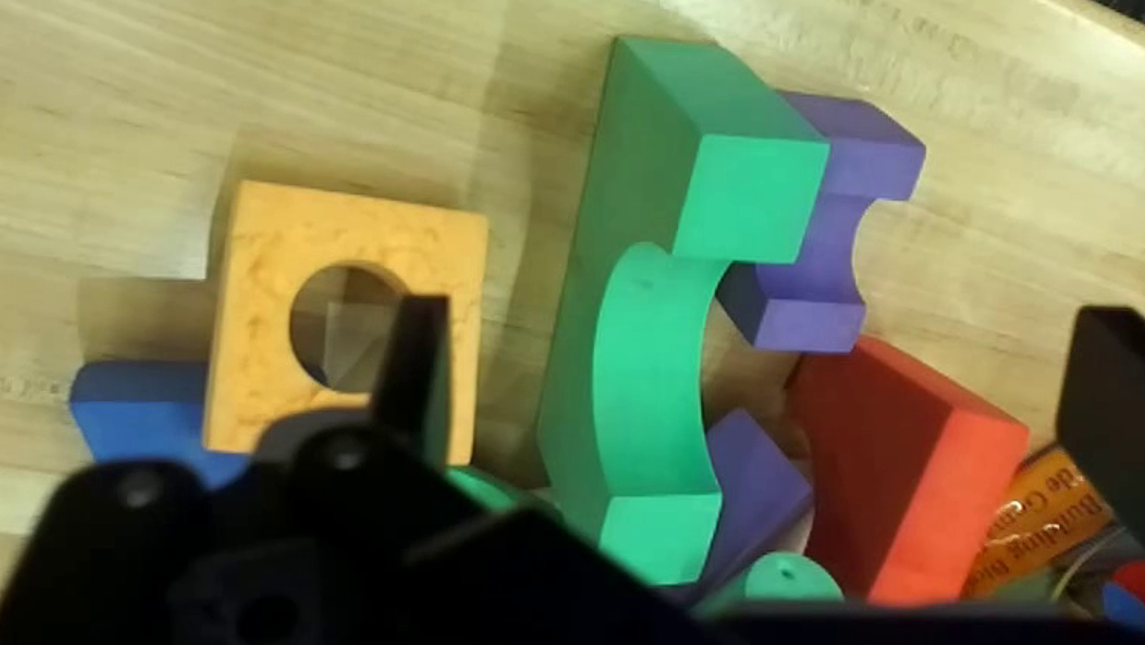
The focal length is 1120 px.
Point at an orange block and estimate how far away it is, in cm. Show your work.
Position in the image: (919, 449)
Opposite edges: (810, 443), (989, 525)
Span in pixels = √((989 − 810)² + (525 − 443)²) = 197 px
Physical span ≈ 6.5 cm
Distance = focal length × physical span / span in pixels = 1120 × 6.5 / 197 = 37.0 cm
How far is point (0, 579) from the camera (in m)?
0.381
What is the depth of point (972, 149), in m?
0.401
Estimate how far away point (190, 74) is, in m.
0.321
